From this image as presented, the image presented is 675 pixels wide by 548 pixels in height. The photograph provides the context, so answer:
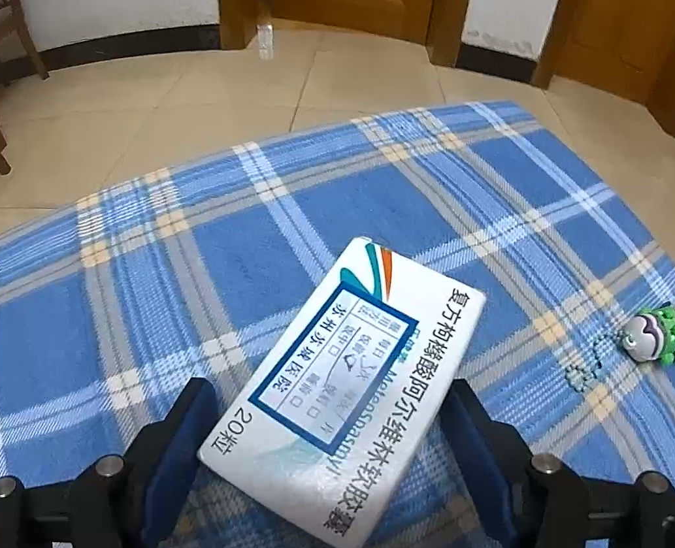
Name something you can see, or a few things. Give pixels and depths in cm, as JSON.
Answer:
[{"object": "blue plaid tablecloth", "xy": [89, 319], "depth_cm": 13.5}, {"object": "white medicine box", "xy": [347, 397], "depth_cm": 10.3}]

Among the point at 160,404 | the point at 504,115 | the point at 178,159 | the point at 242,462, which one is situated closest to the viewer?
the point at 242,462

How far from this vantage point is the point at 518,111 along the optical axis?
0.24 meters

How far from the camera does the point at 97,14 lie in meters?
1.28

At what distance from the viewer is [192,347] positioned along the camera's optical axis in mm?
133

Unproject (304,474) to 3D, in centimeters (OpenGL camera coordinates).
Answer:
(-0.8, -5.0, -9.1)

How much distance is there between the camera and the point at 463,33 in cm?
135.1

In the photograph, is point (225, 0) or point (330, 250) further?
point (225, 0)

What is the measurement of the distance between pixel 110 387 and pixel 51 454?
0.115 feet

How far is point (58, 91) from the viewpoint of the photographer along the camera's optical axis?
4.384 ft

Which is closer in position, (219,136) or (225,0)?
(219,136)

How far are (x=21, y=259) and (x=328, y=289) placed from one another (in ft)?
0.49

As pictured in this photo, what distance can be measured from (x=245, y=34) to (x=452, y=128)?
1.66 meters

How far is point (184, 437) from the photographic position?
90 mm

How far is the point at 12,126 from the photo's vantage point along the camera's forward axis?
3.948ft

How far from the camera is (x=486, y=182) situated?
7.55 inches

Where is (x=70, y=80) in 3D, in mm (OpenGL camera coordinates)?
(-1222, 902, -1393)

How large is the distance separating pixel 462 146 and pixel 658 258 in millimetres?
131
